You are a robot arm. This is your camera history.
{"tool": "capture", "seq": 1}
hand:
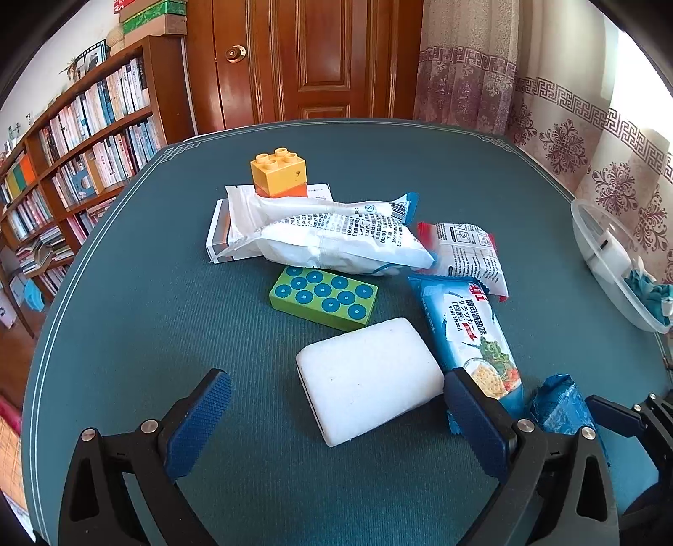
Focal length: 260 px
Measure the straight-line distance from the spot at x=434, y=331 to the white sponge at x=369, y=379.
roughly 4.9 cm
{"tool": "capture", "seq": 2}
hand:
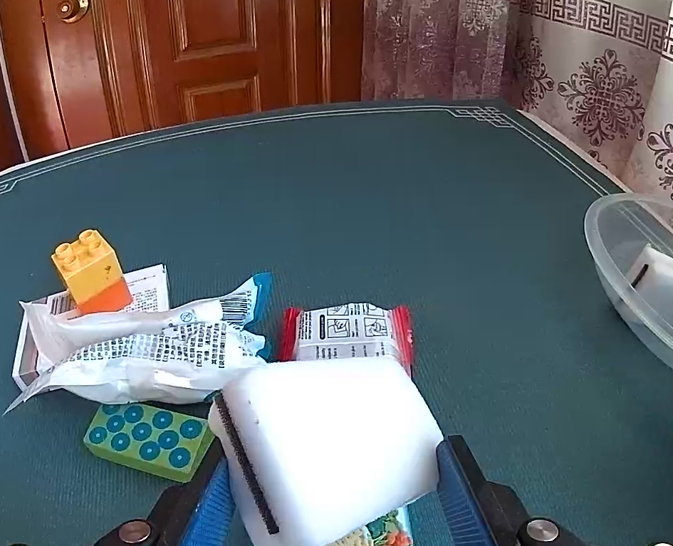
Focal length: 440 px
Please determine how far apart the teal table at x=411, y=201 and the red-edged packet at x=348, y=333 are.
roughly 18.1 cm
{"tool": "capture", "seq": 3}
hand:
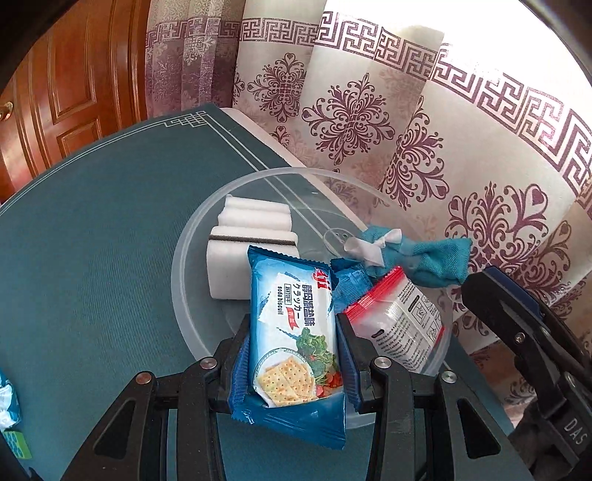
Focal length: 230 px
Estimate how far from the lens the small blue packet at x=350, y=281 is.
roughly 15.6 cm
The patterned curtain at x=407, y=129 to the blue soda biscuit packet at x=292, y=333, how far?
roughly 22.5 cm
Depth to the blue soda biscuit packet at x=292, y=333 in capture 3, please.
roughly 10.4 cm
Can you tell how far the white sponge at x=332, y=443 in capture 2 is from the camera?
roughly 9.8 cm
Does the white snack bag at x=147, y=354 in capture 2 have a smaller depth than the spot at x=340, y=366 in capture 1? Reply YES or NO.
NO
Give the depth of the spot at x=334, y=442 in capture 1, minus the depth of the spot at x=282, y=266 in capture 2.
-20.0 cm
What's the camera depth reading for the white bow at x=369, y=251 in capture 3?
roughly 16.7 cm
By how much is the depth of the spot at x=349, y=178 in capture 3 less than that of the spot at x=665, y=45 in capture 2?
8.4 cm
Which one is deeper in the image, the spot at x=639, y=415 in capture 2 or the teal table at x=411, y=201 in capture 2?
the teal table at x=411, y=201 in capture 2
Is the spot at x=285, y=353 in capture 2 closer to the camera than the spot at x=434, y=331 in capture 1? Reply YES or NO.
NO
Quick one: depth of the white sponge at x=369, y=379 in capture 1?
roughly 10.7 cm
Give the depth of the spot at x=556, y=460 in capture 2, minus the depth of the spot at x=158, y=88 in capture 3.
-12.3 cm
